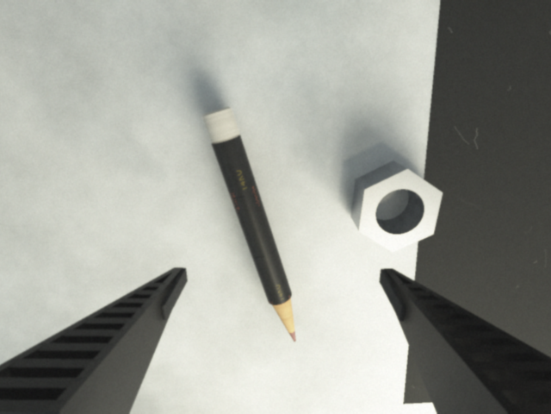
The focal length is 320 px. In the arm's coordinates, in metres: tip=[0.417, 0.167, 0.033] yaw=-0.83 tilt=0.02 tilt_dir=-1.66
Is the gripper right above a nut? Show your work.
Nut: at (406, 222)
Going straight down, the gripper lands at: (281, 221)
Error right in the picture ≈ 0.067 m
Error up in the picture ≈ 0.004 m
Picture right, in the arm's axes = (cos(yaw), sin(yaw)) = (cos(-0.83), sin(-0.83)) = (0.675, -0.738)
Picture up, in the arm's axes = (-sin(yaw), cos(yaw)) = (0.738, 0.675)
Move = error right · picture right + error up · picture up = 0.067 · (0.675, -0.738) + 0.004 · (0.738, 0.675) = (0.048, -0.047) m
Goal = tip + move = (0.417, 0.167) + (0.048, -0.047) = (0.465, 0.120) m
Length of the move = √(0.048² + (-0.047)²) = 0.067 m
Lined up (within 0.02 m)? 0.067 ≥ 0.02, so no
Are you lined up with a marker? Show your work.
Marker: at (250, 210)
Going straight down, the gripper lands at: (281, 221)
Error right in the picture ≈ -0.016 m
Error up in the picture ≈ 0.012 m
Picture right, in the arm's axes = (cos(yaw), sin(yaw)) = (cos(-0.83), sin(-0.83)) = (0.675, -0.738)
Picture up, in the arm's axes = (-sin(yaw), cos(yaw)) = (0.738, 0.675)
Move = error right · picture right + error up · picture up = -0.016 · (0.675, -0.738) + 0.012 · (0.738, 0.675) = (-0.002, 0.020) m
Goal = tip + move = (0.417, 0.167) + (-0.002, 0.020) = (0.415, 0.187) m
Length of the move = √((-0.002)² + 0.020²) = 0.02010 m
Lined up (within 0.02 m)? 0.02010 ≥ 0.02, so no
